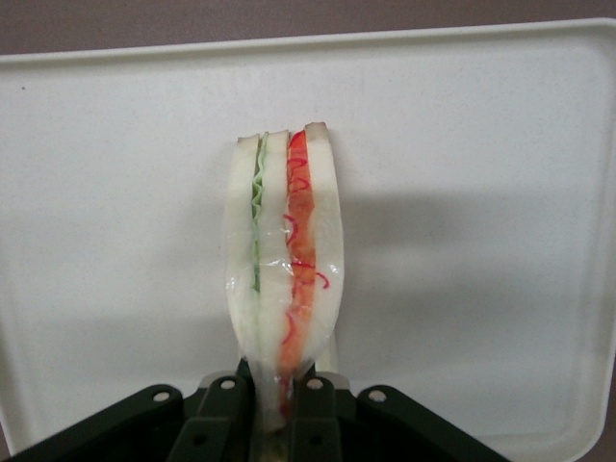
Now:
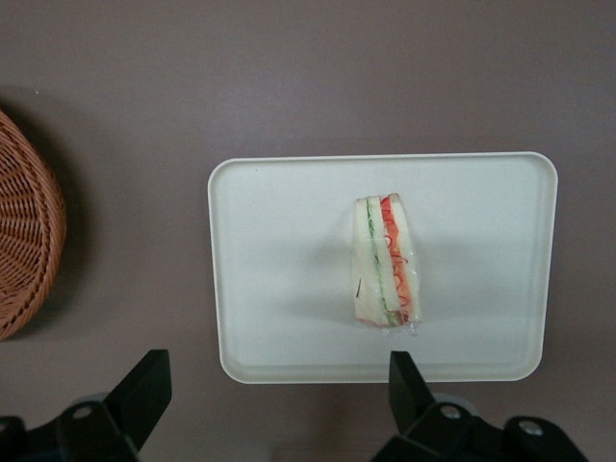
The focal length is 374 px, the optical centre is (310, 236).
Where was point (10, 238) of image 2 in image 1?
out of view
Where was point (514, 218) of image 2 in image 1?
[558, 170]
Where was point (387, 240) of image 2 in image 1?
[287, 227]
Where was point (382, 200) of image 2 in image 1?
[292, 139]
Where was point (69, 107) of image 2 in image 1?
out of view
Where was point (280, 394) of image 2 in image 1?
out of view
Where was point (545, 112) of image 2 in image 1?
out of view
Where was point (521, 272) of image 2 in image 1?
[568, 274]
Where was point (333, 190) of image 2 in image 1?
[189, 123]
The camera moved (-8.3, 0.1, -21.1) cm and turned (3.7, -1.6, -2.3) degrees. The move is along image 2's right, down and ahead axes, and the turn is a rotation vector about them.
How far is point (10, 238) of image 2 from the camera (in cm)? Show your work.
Match in image 1: out of view, so can't triangulate
Depth ≈ 42.1 cm
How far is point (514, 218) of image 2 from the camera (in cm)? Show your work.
Match in image 1: (558, 170)
Lens distortion: small
With the camera's turn undone = (558, 170) rotated by (-3.7, 1.6, 2.3) degrees = (573, 204)
Disparity in x = 573 - 514 = 59 px
Pixels from centre = 573 - 310 = 263 px
Depth = (focal length * move right - pixels from centre * move ahead) / disparity = (374 * (-8.3) - 263 * (-21.1)) / 59 = (-3104.2 - (-5549.3)) / 59 = 2445.1 / 59 = 41.4 cm
